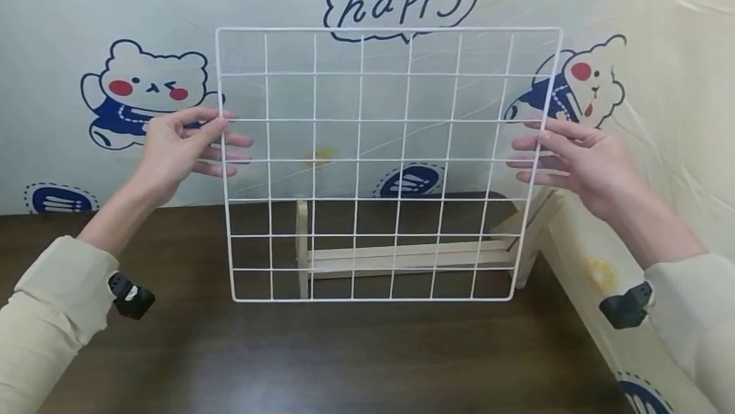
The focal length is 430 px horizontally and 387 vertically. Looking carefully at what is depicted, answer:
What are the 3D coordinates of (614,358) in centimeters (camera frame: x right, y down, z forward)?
(34.2, 23.5, 66.2)

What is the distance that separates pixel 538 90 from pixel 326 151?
34.5 centimetres

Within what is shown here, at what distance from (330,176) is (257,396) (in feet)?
1.430

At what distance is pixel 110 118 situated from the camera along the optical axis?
1.834ft

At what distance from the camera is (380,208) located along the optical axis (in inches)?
47.06

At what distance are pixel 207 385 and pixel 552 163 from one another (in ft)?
1.754

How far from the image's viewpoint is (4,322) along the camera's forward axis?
27.3 cm

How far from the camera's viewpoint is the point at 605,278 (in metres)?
0.629

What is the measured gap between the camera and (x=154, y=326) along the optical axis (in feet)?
2.014

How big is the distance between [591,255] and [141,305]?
588 mm

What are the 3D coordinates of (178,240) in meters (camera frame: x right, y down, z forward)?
(-0.338, 0.068, 0.729)

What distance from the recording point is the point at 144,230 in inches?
28.85

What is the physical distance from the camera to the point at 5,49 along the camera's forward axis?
44.9 cm

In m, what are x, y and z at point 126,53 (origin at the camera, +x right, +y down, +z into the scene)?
(-0.291, -0.207, 0.479)

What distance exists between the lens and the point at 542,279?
76.4cm

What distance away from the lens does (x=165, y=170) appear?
0.381 metres
